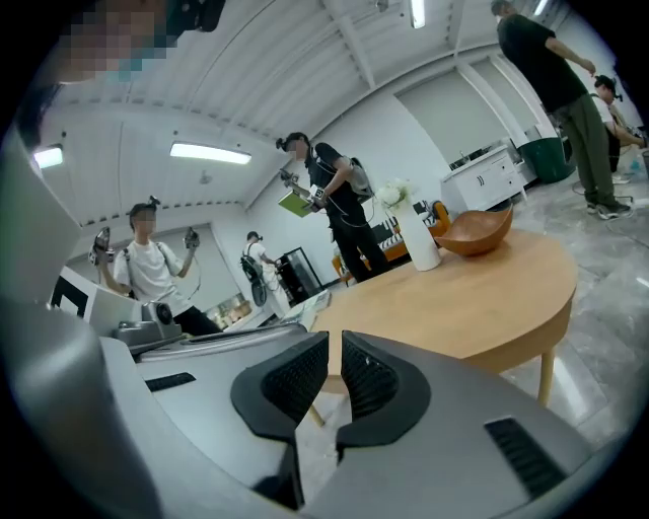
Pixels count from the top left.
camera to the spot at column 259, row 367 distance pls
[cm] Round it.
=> 6
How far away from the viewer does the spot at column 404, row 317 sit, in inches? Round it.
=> 12
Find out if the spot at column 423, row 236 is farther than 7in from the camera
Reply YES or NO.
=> YES
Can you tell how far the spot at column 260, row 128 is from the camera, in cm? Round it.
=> 179
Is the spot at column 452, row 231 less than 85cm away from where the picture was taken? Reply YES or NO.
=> YES
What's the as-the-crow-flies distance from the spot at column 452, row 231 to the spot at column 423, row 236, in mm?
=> 111
